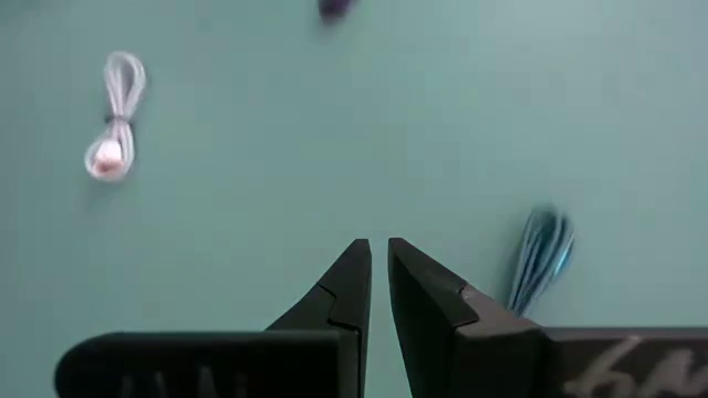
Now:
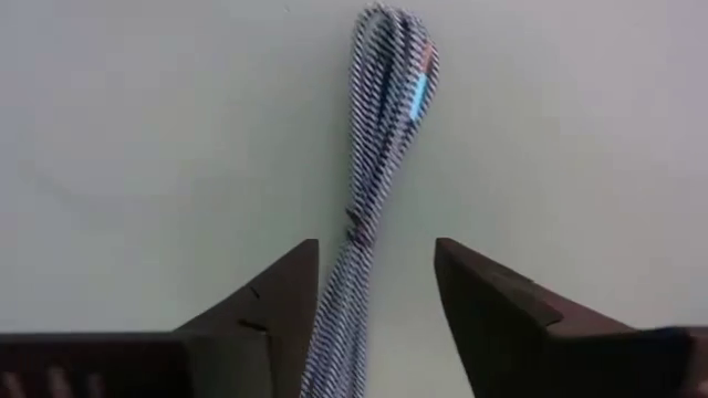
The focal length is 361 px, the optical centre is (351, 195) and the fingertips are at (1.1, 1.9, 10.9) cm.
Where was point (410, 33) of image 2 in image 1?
[565, 228]
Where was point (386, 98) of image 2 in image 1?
[540, 258]
